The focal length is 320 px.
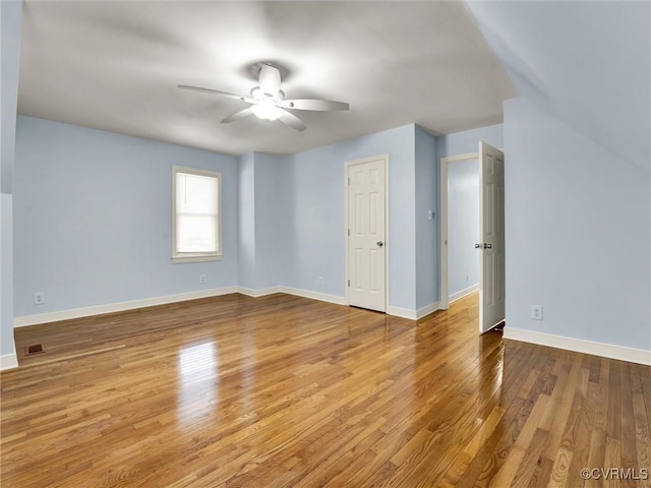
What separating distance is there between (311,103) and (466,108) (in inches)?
74.9

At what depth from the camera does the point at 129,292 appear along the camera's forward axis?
185 inches

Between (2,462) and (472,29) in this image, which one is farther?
(472,29)

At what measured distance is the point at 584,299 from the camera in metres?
2.96

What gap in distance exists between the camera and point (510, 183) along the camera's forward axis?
339 centimetres

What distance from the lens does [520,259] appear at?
3318 mm

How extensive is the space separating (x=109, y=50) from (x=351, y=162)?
320cm

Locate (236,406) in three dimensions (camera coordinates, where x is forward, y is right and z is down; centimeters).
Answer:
(209, -59, 107)

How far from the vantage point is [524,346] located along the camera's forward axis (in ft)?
10.3

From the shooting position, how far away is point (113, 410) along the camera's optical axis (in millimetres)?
2061

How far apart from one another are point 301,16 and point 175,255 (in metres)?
4.20

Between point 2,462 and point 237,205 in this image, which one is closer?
point 2,462

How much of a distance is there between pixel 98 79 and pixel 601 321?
16.7ft

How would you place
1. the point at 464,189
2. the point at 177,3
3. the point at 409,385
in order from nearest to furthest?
1. the point at 177,3
2. the point at 409,385
3. the point at 464,189

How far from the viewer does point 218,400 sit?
7.13 ft

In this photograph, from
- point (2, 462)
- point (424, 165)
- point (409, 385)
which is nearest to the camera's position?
point (2, 462)

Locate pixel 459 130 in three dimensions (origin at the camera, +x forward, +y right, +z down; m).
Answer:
(4.37, 1.84, -1.56)

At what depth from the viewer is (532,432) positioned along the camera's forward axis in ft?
5.83

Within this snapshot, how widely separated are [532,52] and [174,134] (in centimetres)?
438

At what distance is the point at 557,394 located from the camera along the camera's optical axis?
2186mm

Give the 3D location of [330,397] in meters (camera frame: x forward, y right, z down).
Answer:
(2.21, 0.03, 1.07)

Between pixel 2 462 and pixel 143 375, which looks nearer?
pixel 2 462

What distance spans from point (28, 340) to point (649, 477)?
5.05 metres
